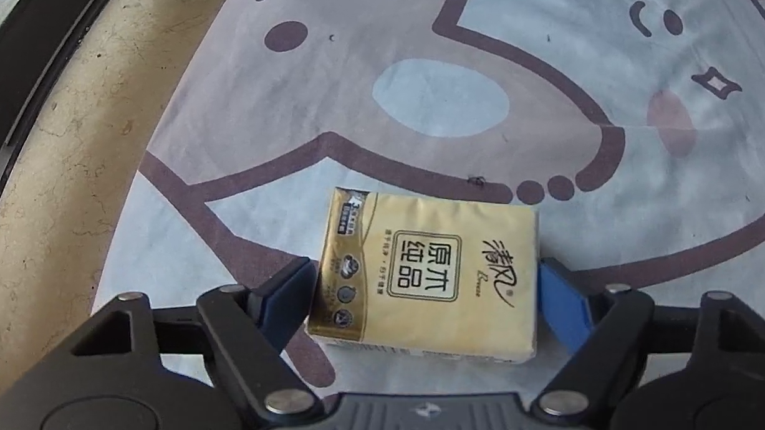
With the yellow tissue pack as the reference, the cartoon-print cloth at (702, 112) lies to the right in the picture.
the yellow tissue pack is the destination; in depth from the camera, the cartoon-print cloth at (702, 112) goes closer
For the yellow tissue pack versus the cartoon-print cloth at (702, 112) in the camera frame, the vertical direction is down.
